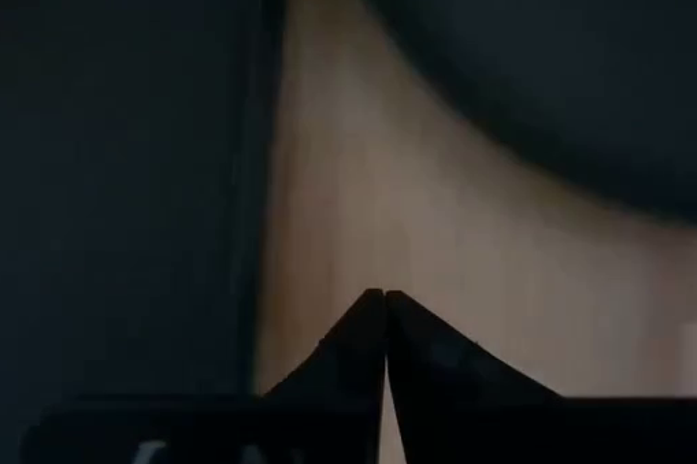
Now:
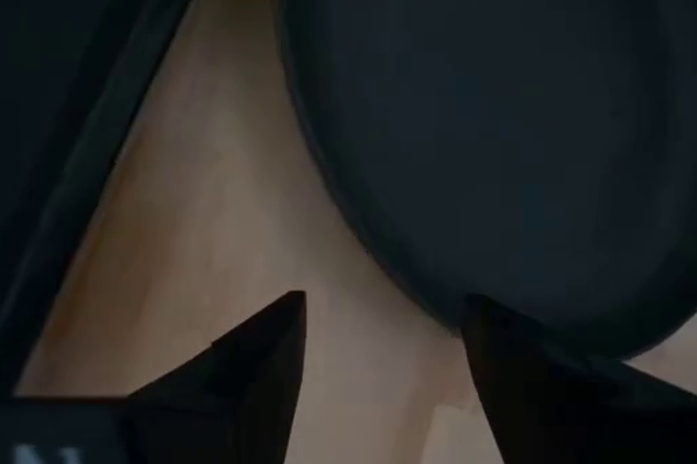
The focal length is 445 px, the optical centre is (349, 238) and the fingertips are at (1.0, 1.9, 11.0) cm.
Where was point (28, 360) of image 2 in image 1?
[258, 340]
